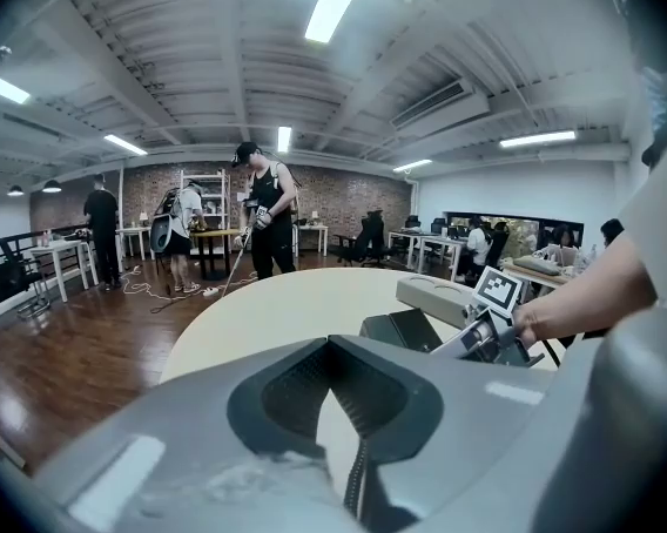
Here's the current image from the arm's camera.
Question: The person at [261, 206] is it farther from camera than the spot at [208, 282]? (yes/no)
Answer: no

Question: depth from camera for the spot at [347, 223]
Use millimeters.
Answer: The camera is 5021 millimeters from the spot at [347, 223].

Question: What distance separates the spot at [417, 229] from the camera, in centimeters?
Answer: About 386 centimeters from the camera.

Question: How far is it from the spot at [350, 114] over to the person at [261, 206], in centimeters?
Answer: It's about 224 centimeters.

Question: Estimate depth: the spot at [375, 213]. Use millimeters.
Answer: Close to 2747 millimeters.

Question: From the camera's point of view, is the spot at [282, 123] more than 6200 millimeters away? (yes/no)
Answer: no

